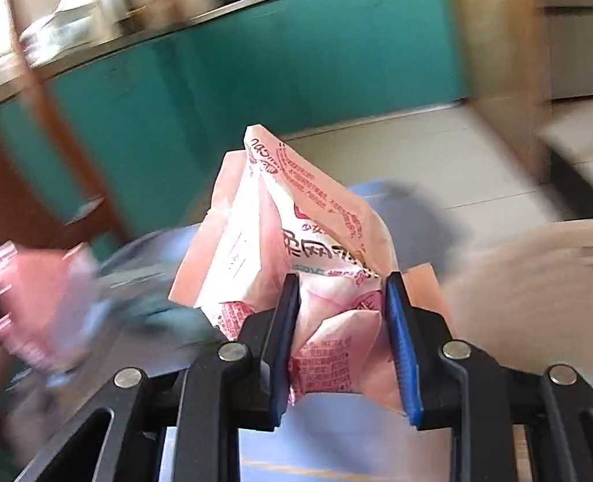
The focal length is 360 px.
[request] Distance of the pink printed packet near x=294, y=247 from the lens? Use a full sentence.
[reply] The pink printed packet near x=294, y=247 has a depth from the camera of 11.4cm.
[request] How far back from the lens is the surface at x=466, y=170? Use a full sentence.
[reply] The estimated depth of the surface at x=466, y=170 from the camera is 113.5cm.
[request] Of the surface at x=356, y=440 and the surface at x=421, y=414, which has the smaller depth? Use a full sentence.
[reply] Between the surface at x=356, y=440 and the surface at x=421, y=414, the one more in the foreground is the surface at x=421, y=414.
[request] Give the depth of the surface at x=264, y=389 relative to the camera. Use a full sentence.
[reply] From the viewpoint of this photo, the surface at x=264, y=389 is 7.1cm away.
